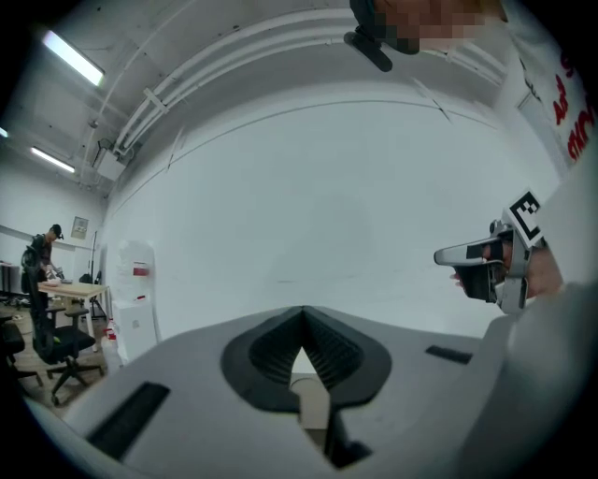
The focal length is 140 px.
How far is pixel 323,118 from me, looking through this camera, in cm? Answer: 69.7 centimetres.
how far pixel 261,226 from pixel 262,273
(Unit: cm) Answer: 21.1 centimetres.
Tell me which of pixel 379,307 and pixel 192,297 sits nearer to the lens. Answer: Pixel 379,307.
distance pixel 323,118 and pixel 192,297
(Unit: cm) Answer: 129.8 centimetres.
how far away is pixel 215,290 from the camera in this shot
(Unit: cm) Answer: 61.7 centimetres.
